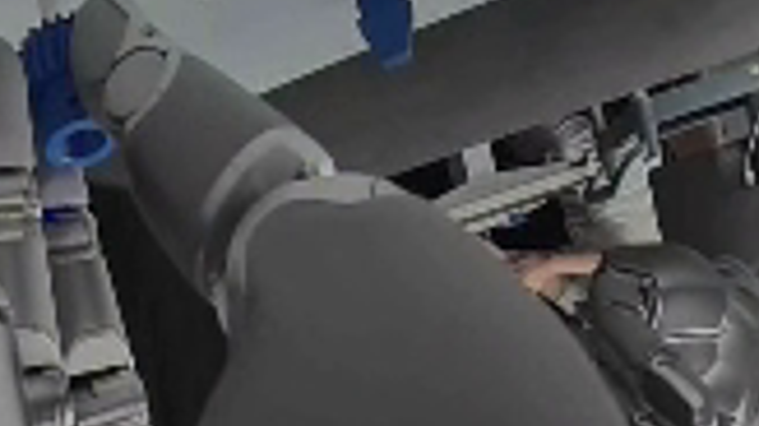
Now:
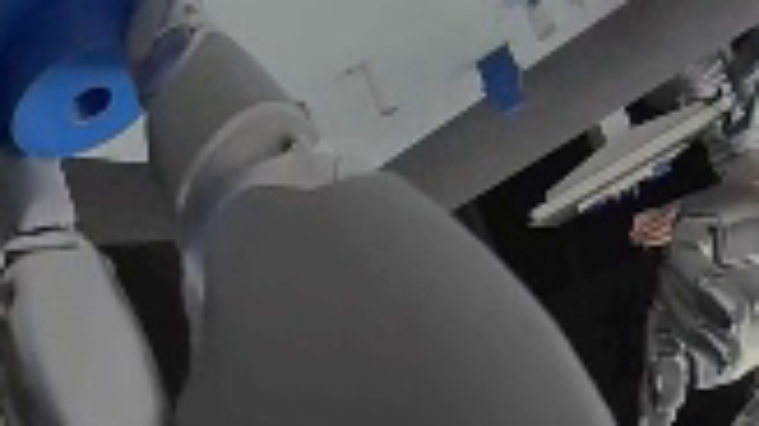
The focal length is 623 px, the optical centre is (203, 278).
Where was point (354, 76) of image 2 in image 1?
out of view
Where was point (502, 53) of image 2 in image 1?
out of view
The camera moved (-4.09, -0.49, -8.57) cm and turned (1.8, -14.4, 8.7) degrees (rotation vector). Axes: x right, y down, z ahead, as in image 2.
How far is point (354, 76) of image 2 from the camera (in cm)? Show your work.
Same point in image 1: out of view, so can't triangulate
Depth by eye: about 23.9 cm
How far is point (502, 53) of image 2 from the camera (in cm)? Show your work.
Same point in image 1: out of view, so can't triangulate
Depth by eye: about 27.4 cm
